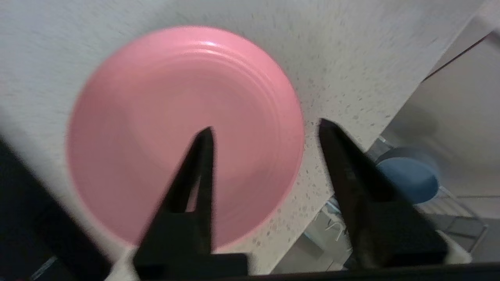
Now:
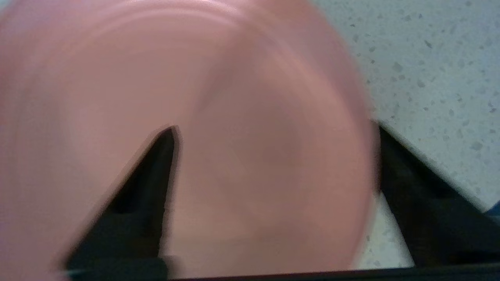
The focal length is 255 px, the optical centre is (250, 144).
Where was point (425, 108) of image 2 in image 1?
[327, 100]
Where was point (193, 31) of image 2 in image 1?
[202, 67]
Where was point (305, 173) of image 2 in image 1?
[267, 136]
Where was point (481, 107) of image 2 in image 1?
[354, 98]
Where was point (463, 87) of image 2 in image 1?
[344, 88]
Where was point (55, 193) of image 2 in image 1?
[121, 159]
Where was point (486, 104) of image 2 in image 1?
[356, 96]
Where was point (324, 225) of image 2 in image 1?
[280, 162]
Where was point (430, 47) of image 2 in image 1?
[325, 71]
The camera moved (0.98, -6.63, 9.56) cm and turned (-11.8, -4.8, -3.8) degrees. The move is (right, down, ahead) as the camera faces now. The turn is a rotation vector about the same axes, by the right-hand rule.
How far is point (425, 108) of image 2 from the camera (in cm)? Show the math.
In image 1: (327, 100)
Lens distortion: small
Without the rotation = (327, 100) rotated by (11.8, 4.8, 3.8) degrees = (361, 47)
Shift in x = 361 - 425 = -64 px
Pixels from centre = 361 - 250 = 111 px
Depth = (focal length * move right - pixels from centre * move ahead) / shift = (255 * 0.98 - 111 * 9.56) / (-64) = (249.9 - 1061.16) / (-64) = -811.26 / (-64) = 12.7 cm
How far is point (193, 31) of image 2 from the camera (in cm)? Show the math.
In image 1: (202, 67)
Lens distortion: small
Without the rotation = (202, 67) rotated by (11.8, 4.8, 3.8) degrees = (228, 4)
Shift in x = 228 - 193 = 35 px
Pixels from centre = 228 - 250 = -22 px
Depth = (focal length * move right - pixels from centre * move ahead) / shift = (255 * 0.98 - (-22) * 9.56) / 35 = (249.9 - (-210.32)) / 35 = 460.22 / 35 = 13.1 cm
